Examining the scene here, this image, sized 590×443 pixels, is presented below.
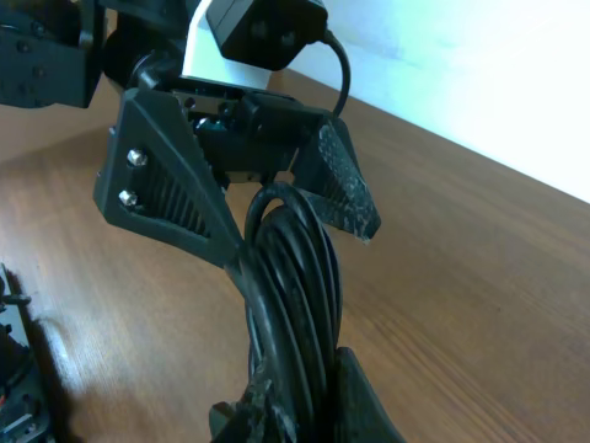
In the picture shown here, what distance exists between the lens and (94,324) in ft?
1.705

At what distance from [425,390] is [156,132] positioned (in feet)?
1.252

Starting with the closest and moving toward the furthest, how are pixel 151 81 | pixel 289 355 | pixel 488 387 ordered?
1. pixel 289 355
2. pixel 151 81
3. pixel 488 387

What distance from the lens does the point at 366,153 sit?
759mm

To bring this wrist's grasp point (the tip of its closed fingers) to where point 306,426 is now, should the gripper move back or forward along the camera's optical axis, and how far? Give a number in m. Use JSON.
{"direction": "back", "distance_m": 0.022}

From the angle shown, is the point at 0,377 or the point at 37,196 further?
the point at 37,196

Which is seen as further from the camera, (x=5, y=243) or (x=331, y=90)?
(x=331, y=90)

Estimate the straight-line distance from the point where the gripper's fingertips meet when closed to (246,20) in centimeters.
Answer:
15.7

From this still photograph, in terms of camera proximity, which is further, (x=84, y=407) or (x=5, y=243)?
(x=5, y=243)

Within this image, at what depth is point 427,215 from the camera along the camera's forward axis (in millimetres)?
613

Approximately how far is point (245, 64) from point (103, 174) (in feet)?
0.293

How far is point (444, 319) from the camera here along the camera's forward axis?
474 mm

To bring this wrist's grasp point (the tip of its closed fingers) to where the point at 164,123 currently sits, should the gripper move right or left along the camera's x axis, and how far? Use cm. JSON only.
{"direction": "left", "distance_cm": 5.8}

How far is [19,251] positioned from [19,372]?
26.5 cm

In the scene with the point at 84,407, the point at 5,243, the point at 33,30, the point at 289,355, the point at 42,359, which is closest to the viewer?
the point at 289,355

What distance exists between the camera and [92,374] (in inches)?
18.37

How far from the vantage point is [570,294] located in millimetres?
479

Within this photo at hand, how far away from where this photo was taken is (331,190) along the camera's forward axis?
24.1 centimetres

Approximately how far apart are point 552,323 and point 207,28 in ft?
1.590

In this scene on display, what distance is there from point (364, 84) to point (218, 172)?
74.9cm

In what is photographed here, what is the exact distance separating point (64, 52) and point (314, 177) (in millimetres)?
154

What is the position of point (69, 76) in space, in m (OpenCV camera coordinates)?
(-0.127, -0.082, 0.232)

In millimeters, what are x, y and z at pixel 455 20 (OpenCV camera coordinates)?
(270, -338, 650)

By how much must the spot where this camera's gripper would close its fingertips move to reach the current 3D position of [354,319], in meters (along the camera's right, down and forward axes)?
(0.068, 0.085, 0.391)

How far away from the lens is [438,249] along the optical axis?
0.559 metres

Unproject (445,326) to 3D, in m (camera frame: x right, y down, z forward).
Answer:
(0.180, 0.125, 0.465)

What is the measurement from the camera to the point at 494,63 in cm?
62.8
